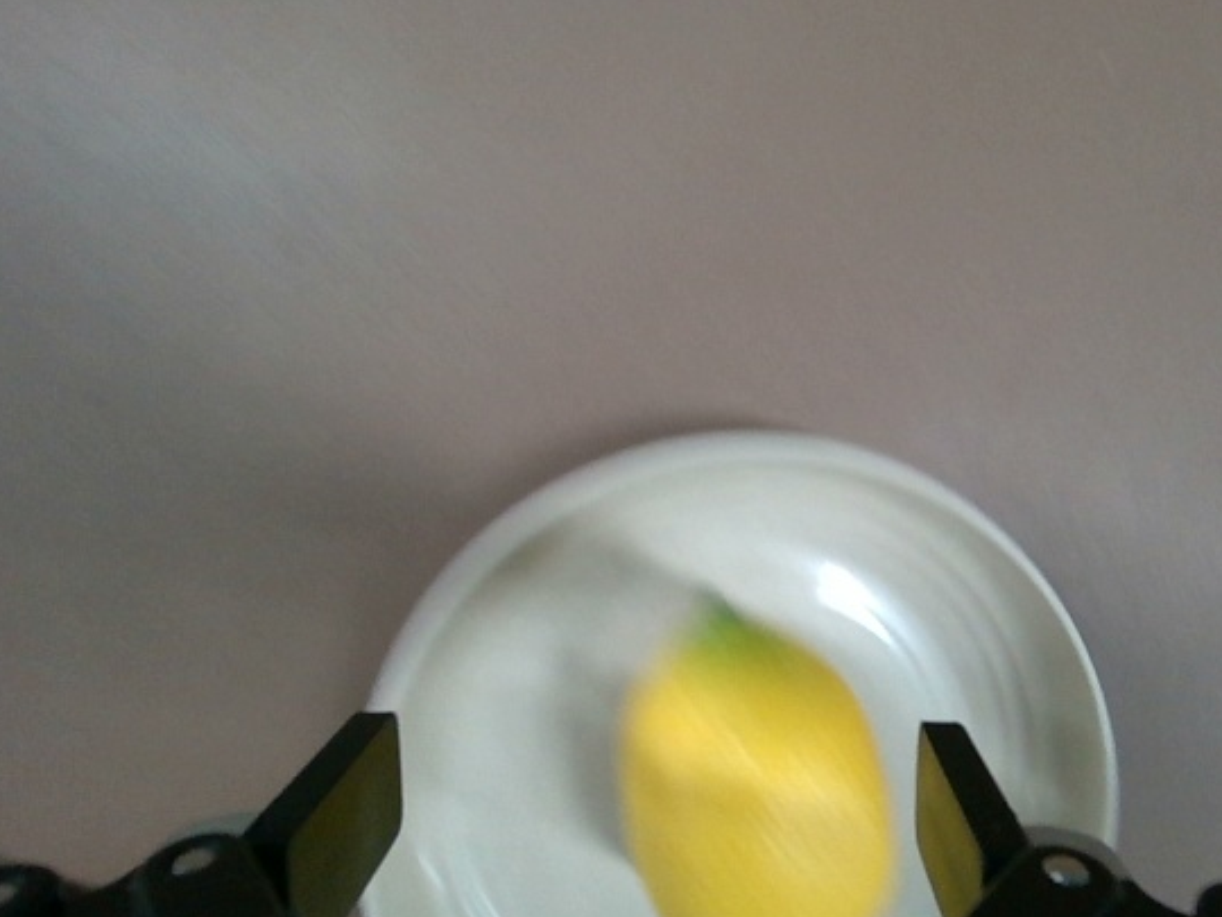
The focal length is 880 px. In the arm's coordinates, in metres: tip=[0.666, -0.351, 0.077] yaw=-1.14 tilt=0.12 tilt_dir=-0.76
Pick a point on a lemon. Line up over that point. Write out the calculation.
Lemon: pixel (756, 795)
Going straight down, the gripper lands at: (655, 721)
Offset right in the picture ≈ 0.020 m
Offset up in the picture ≈ -0.012 m
Picture right, in the arm's axes = (cos(yaw), sin(yaw)) = (cos(-1.14), sin(-1.14)) = (0.418, -0.909)
Picture up, in the arm's axes = (-sin(yaw), cos(yaw)) = (0.909, 0.418)
Move = offset right · picture right + offset up · picture up = 0.020 · (0.418, -0.909) + (-0.012) · (0.909, 0.418) = (-0.003, -0.023) m
Target = tip + move = (0.666, -0.351) + (-0.003, -0.023) = (0.663, -0.374) m
Length of the move = √((-0.003)² + (-0.023)²) = 0.023 m
Lined up before moving (within 0.02 m)? 0.023 ≥ 0.02, so no
